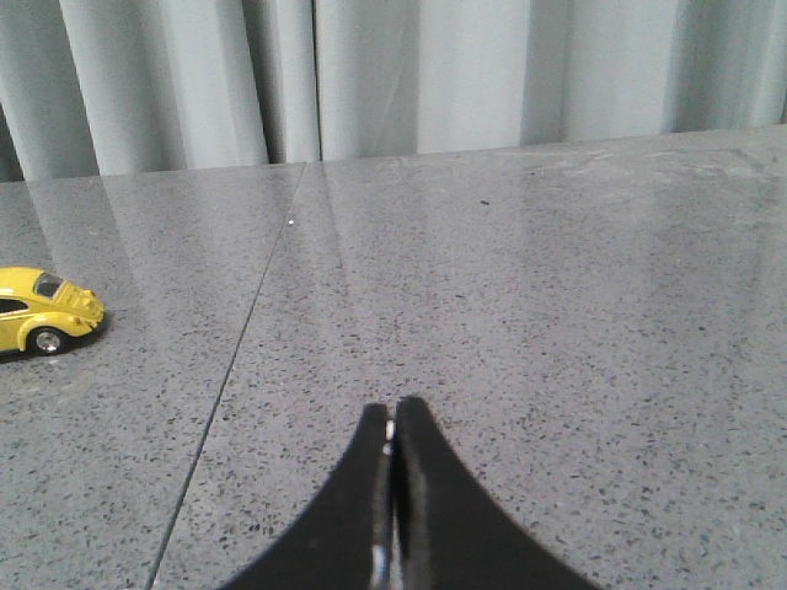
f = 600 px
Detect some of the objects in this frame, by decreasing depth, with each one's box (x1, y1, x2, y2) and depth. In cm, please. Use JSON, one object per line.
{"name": "white curtain", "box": [0, 0, 787, 181], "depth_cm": 63.4}
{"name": "yellow toy car", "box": [0, 267, 105, 355], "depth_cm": 32.1}

